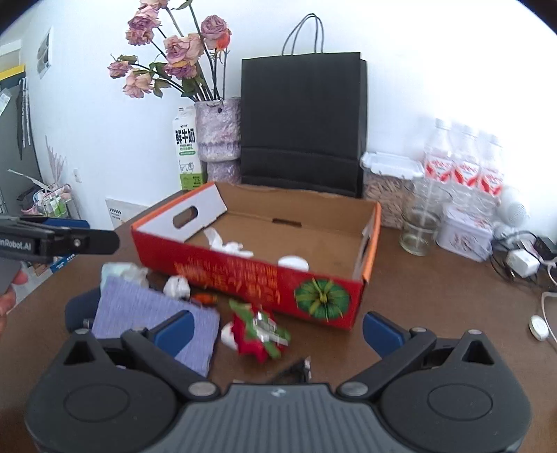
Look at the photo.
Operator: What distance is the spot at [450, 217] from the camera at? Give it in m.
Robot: 0.386 metres
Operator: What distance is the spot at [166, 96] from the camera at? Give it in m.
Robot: 0.659 metres
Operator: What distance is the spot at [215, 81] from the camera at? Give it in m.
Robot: 0.446 metres
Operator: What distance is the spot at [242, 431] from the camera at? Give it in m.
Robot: 0.042 metres
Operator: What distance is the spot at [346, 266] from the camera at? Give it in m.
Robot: 0.378 metres
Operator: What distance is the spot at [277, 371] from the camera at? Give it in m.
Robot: 0.242 metres
